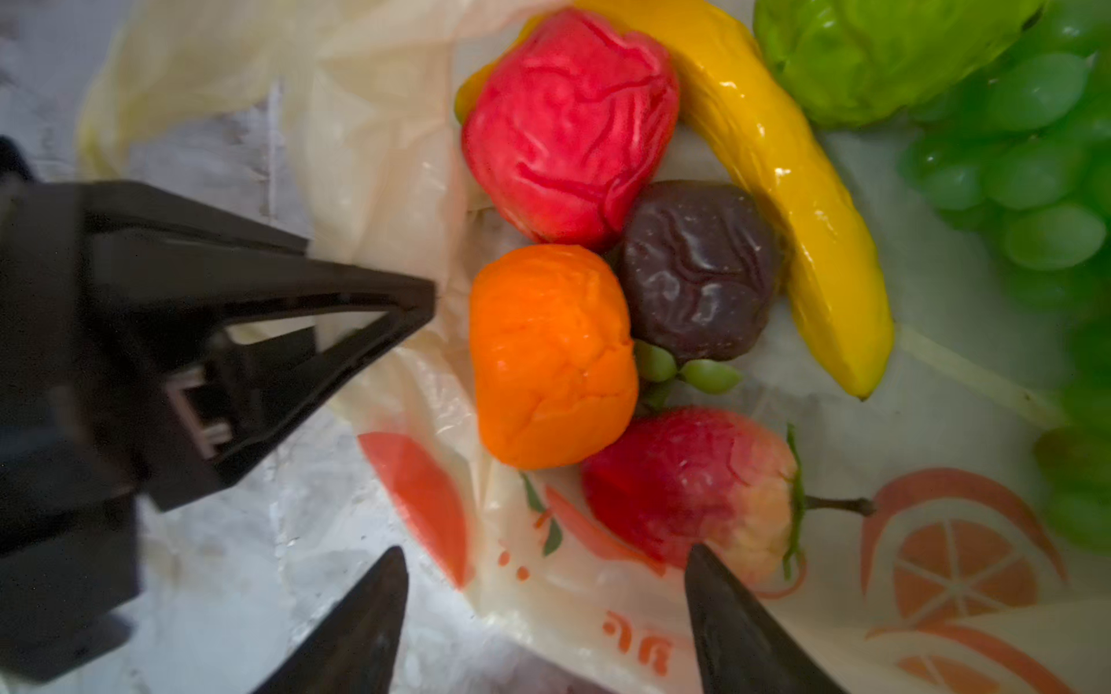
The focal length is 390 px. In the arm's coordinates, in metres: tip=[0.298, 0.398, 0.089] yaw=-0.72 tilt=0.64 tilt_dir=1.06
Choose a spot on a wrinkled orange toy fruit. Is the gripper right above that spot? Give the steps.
Wrinkled orange toy fruit: pixel (549, 355)
Going straight down, the gripper lands at: (561, 538)
Offset right in the image ≈ 0.000 m
Offset up in the image ≈ 0.048 m
Image right, in the arm's axes = (cos(yaw), sin(yaw)) = (cos(-0.72), sin(-0.72)) = (0.752, -0.659)
Image up, in the arm's axes = (-sin(yaw), cos(yaw)) = (0.659, 0.752)
Move = offset right × image right + offset up × image up = 0.000 × (0.752, -0.659) + 0.048 × (0.659, 0.752) = (0.032, 0.036) m
Target = tip + move = (0.298, 0.398) + (0.032, 0.036) = (0.330, 0.434) m
Length of the move = √(0.032² + 0.036²) = 0.048 m
Lined up (within 0.02 m)? 0.048 ≥ 0.02, so no
